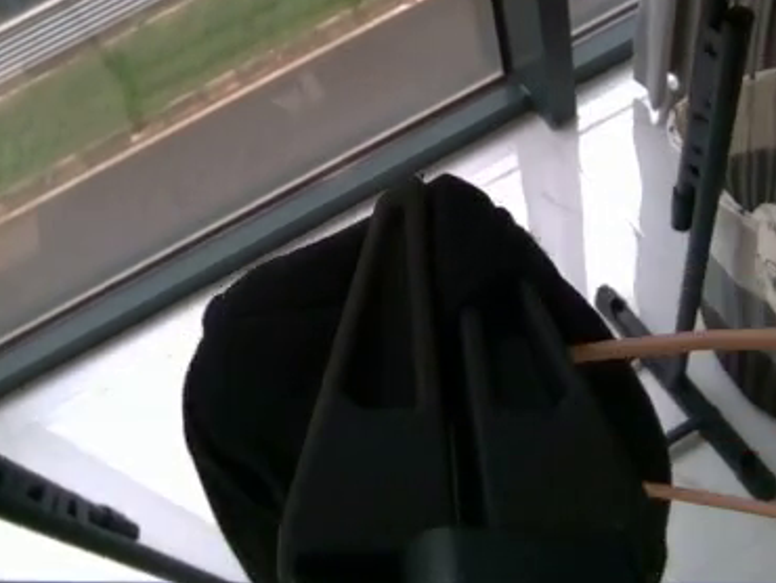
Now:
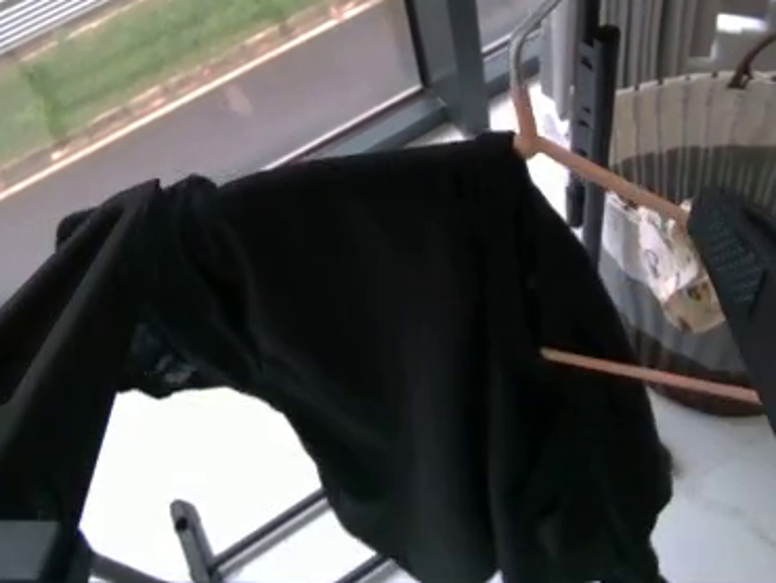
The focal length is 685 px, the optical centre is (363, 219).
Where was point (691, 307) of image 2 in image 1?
out of view
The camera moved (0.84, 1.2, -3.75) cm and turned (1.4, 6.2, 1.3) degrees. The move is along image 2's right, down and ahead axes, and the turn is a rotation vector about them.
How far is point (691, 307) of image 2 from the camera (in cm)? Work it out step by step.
Same point in image 1: out of view, so can't triangulate
Depth ≈ 78.9 cm
